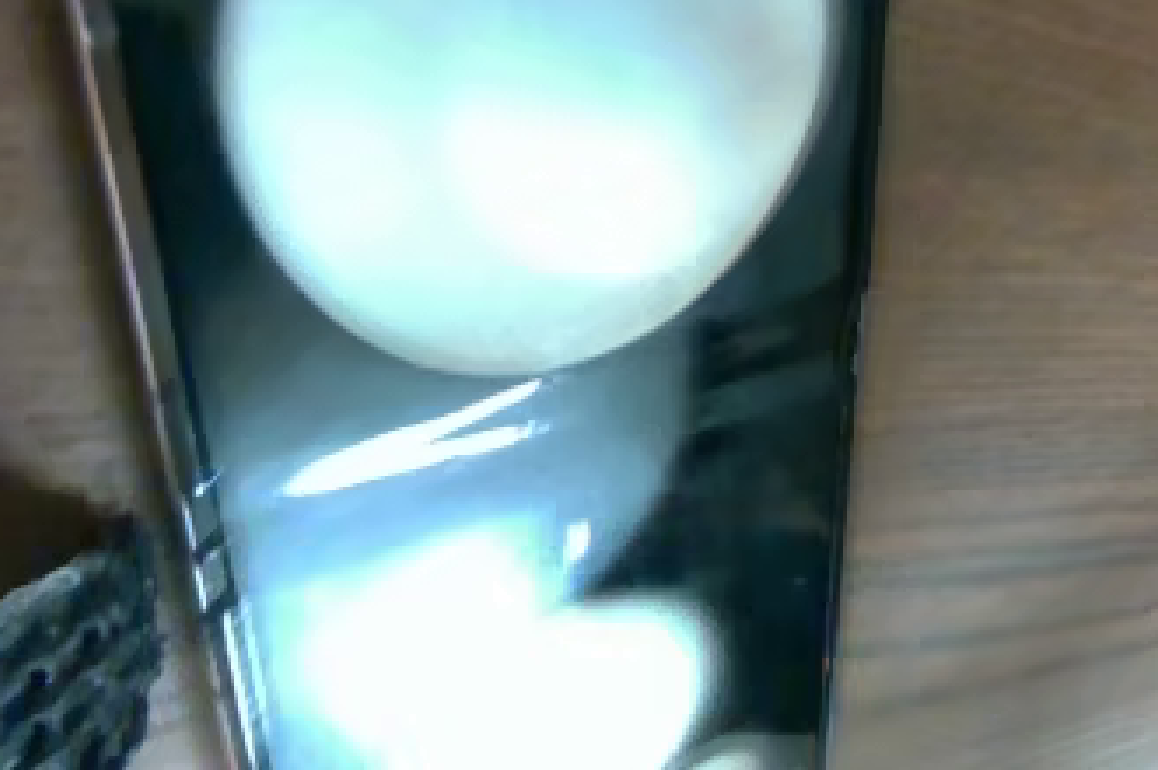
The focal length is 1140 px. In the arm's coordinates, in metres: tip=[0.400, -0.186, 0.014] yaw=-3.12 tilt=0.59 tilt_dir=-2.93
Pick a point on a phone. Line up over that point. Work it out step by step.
Phone: pixel (512, 558)
Spot straight below the gripper: (561, 496)
Gap right in the image ≈ -0.006 m
Gap up in the image ≈ -0.005 m
Image right, in the arm's axes = (cos(yaw), sin(yaw)) = (cos(-3.12), sin(-3.12)) = (-1.000, -0.022)
Image up, in the arm's axes = (-sin(yaw), cos(yaw)) = (0.022, -1.000)
Move = gap right × image right + gap up × image up = -0.006 × (-1.000, -0.022) + (-0.005) × (0.022, -1.000) = (0.006, 0.005) m
Goal = tip + move = (0.400, -0.186) + (0.006, 0.005) = (0.406, -0.181) m
Length of the move = √(0.006² + 0.005²) = 0.008 m
Lined up already (within 0.02 m)? 0.008 < 0.02, so yes
